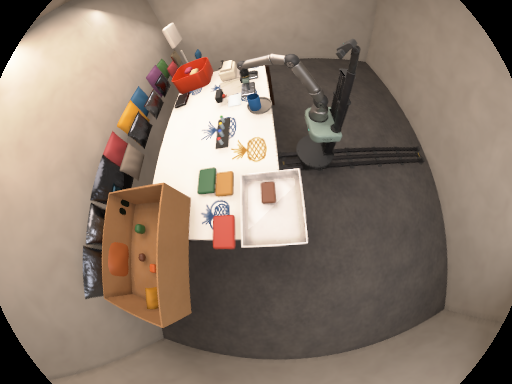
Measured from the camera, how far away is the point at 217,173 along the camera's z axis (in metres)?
1.173

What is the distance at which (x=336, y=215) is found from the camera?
65.37 inches

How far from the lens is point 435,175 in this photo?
1.429 metres

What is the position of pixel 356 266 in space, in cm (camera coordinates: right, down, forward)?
(105.9, 78.5, 144.0)

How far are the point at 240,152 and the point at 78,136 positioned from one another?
1.573 m

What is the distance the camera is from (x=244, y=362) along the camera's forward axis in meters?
1.184

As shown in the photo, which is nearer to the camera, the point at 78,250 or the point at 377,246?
the point at 78,250

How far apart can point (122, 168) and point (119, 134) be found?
638mm

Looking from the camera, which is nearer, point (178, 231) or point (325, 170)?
point (178, 231)

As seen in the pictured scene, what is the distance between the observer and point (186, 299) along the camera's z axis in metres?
0.903

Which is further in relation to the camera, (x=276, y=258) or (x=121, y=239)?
(x=276, y=258)

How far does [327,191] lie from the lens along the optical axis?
69.38 inches

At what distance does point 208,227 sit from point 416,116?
126.92 inches

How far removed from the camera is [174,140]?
1429 mm

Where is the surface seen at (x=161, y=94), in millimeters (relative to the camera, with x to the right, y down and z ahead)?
(-1278, -1318, 1767)

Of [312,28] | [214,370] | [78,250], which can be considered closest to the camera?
[78,250]

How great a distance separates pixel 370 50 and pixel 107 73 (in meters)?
4.557

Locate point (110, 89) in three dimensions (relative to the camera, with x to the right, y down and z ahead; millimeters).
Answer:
(-1647, -1160, 1143)

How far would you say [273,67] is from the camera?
2688 mm

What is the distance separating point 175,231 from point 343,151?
1.951 metres

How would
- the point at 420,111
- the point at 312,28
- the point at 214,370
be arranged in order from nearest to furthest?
1. the point at 214,370
2. the point at 420,111
3. the point at 312,28

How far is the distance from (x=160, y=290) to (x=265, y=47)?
12.779ft

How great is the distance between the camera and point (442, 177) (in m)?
1.284
